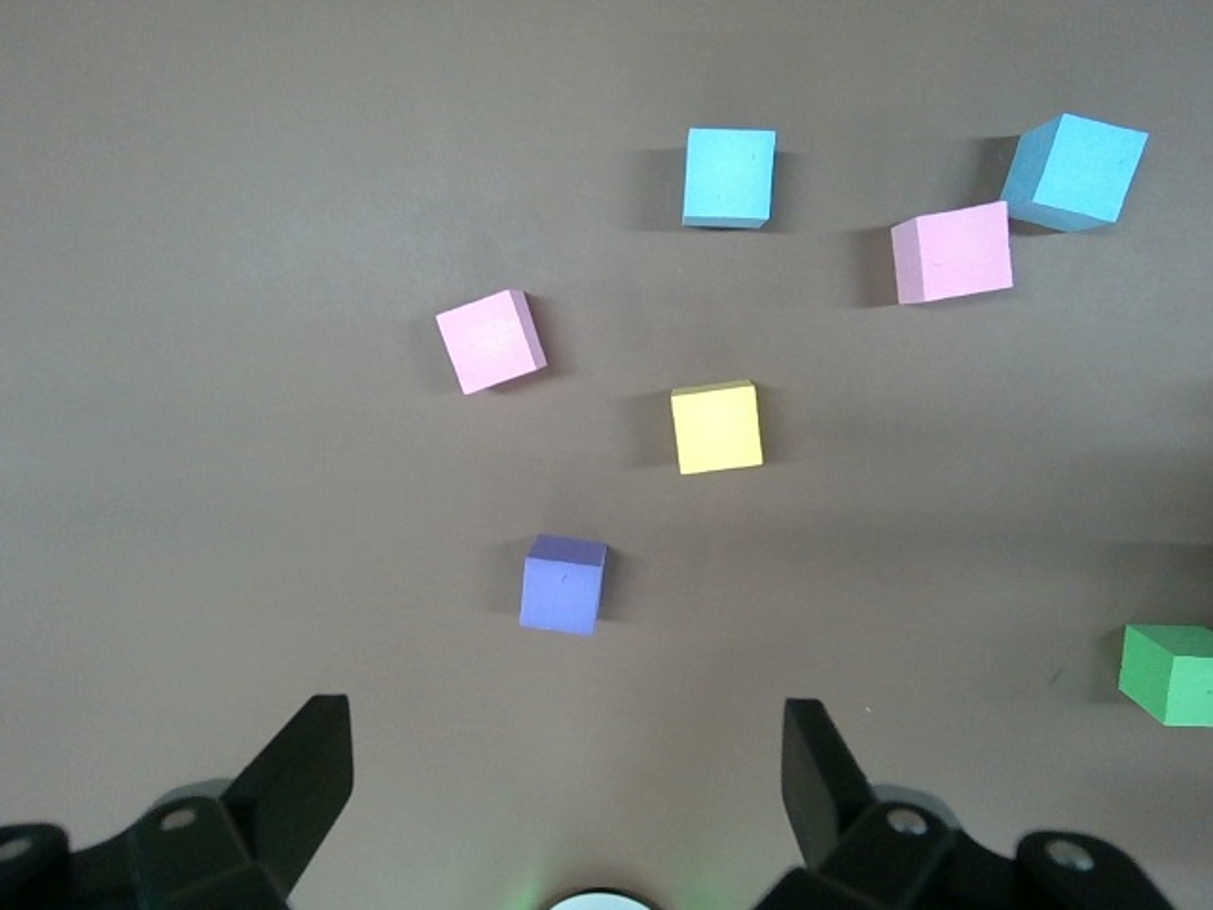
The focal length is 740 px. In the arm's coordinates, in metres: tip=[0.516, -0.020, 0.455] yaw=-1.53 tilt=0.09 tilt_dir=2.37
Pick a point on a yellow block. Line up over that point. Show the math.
Yellow block: at (717, 427)
Where the gripper would land: (638, 453)
Offset right in the picture ≈ 0.061 m
Offset up in the picture ≈ 0.028 m
Picture right, in the arm's axes = (cos(yaw), sin(yaw)) = (cos(-1.53), sin(-1.53)) = (0.041, -0.999)
Picture up, in the arm's axes = (-sin(yaw), cos(yaw)) = (0.999, 0.041)
Move = offset right · picture right + offset up · picture up = 0.061 · (0.041, -0.999) + 0.028 · (0.999, 0.041) = (0.030, -0.060) m
Target = tip + move = (0.516, -0.020) + (0.030, -0.060) = (0.546, -0.080) m
Length of the move = √(0.030² + (-0.060)²) = 0.067 m
Lined up to begin with (within 0.02 m)? 0.067 ≥ 0.02, so no
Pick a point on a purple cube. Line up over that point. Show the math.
Purple cube: at (565, 582)
Where the gripper would land: (638, 453)
Offset right in the picture ≈ -0.057 m
Offset up in the picture ≈ -0.096 m
Picture right, in the arm's axes = (cos(yaw), sin(yaw)) = (cos(-1.53), sin(-1.53)) = (0.041, -0.999)
Picture up, in the arm's axes = (-sin(yaw), cos(yaw)) = (0.999, 0.041)
Move = offset right · picture right + offset up · picture up = -0.057 · (0.041, -0.999) + (-0.096) · (0.999, 0.041) = (-0.098, 0.053) m
Target = tip + move = (0.516, -0.020) + (-0.098, 0.053) = (0.418, 0.033) m
Length of the move = √((-0.098)² + 0.053²) = 0.111 m
Lined up to begin with (within 0.02 m)? 0.111 ≥ 0.02, so no
